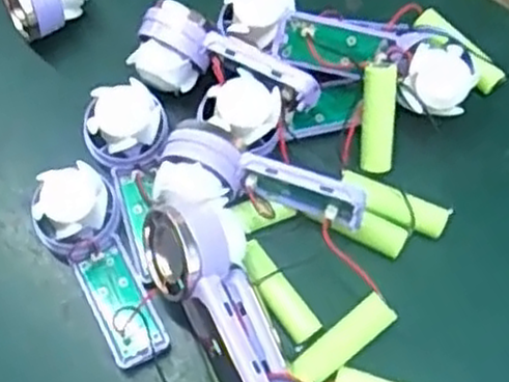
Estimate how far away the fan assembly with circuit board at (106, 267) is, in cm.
35.1
